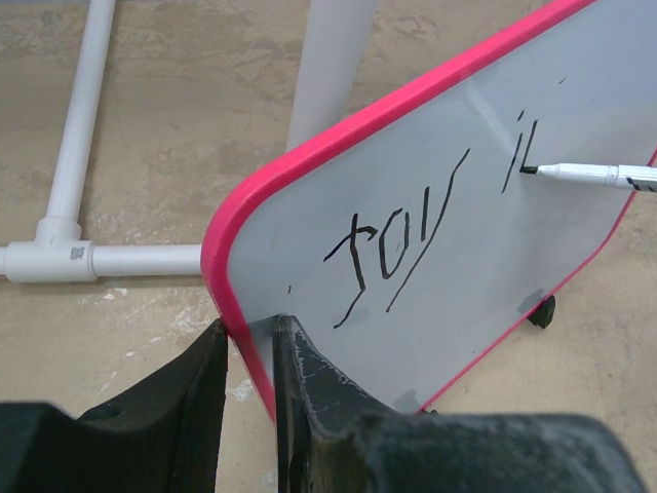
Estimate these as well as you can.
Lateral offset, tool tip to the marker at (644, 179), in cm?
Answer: 15.7 cm to the right
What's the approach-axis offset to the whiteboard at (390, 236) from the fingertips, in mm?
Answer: 28 mm
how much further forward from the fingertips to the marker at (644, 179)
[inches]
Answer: 2.3 in
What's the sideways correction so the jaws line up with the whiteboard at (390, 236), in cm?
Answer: 4.7 cm to the right
